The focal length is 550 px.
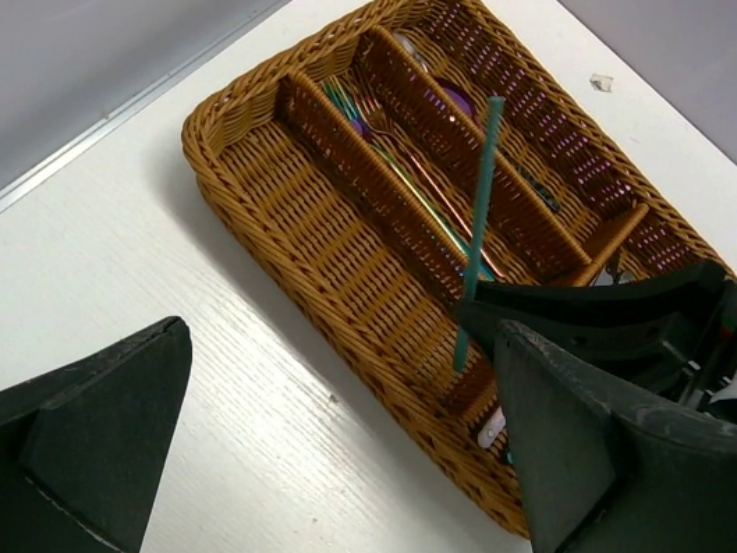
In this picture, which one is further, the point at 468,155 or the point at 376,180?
the point at 468,155

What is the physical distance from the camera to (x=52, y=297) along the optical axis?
1.149 feet

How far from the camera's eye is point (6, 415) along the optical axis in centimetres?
8.0

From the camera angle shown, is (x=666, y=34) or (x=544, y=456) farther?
(x=666, y=34)

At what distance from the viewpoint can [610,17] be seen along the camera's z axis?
0.57 m

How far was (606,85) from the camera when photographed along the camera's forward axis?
57.3 centimetres

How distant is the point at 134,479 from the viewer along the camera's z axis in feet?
0.37

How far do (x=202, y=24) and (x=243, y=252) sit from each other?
8.02 inches

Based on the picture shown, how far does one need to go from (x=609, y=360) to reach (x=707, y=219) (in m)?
0.43

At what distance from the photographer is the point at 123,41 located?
0.40 m

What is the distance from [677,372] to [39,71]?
407 mm

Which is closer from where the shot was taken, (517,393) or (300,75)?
(517,393)

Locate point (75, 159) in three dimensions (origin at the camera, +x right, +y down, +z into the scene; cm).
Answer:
(-20.8, -8.3, 38.1)

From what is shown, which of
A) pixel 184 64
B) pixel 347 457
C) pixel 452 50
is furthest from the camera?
pixel 452 50

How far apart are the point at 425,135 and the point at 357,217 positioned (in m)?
0.10

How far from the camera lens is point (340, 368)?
396mm

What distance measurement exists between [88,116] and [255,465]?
28.5cm

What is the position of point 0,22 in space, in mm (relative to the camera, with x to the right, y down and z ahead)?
(-213, -147, 307)

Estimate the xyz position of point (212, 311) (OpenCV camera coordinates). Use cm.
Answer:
(-10.9, 2.4, 38.0)

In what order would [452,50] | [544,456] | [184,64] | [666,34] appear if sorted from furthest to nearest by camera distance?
[666,34] → [452,50] → [184,64] → [544,456]

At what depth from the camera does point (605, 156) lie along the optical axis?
0.46 meters

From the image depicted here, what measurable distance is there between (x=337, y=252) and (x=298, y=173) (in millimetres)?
69

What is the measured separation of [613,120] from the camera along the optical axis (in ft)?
1.84
